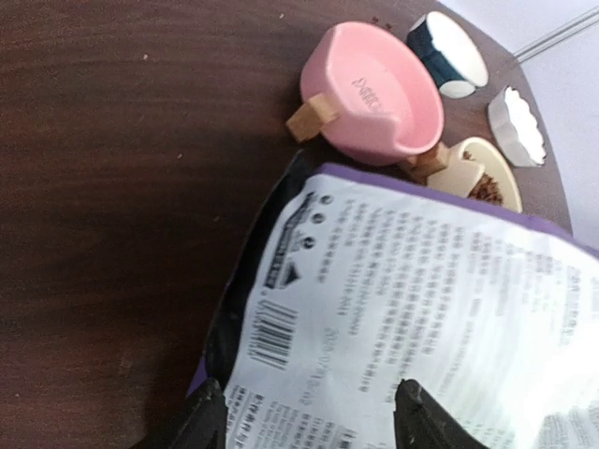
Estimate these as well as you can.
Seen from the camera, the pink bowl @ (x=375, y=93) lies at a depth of 25.8 cm.
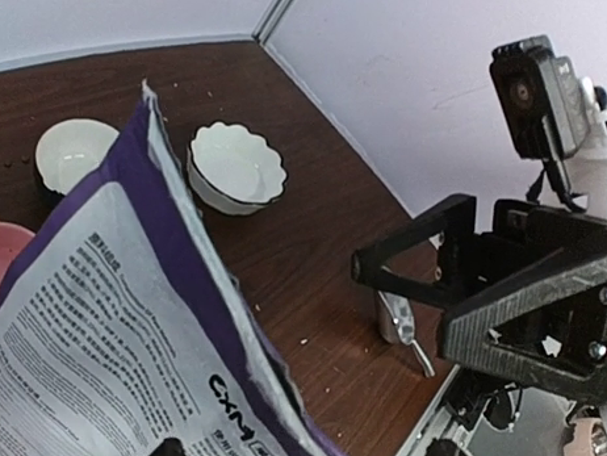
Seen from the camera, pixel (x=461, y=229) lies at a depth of 22.7 cm.
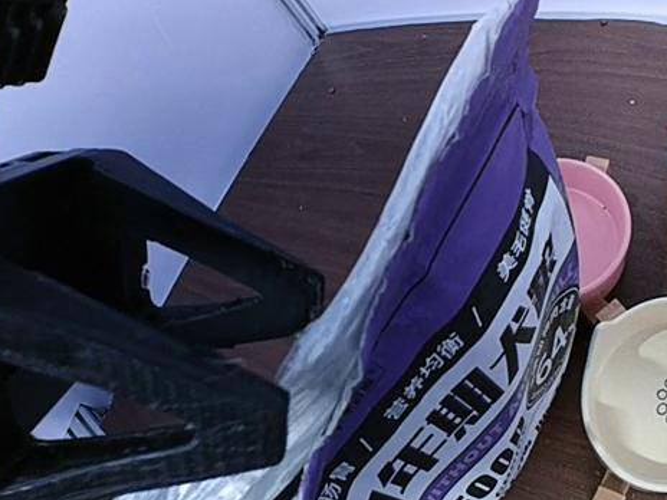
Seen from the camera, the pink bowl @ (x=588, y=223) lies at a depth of 36.3 cm.
